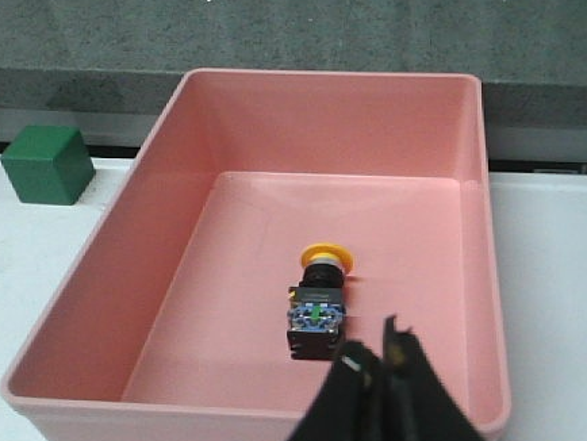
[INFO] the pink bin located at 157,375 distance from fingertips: 14.2 inches
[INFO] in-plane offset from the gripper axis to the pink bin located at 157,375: left 5.6 inches and down 7.3 inches
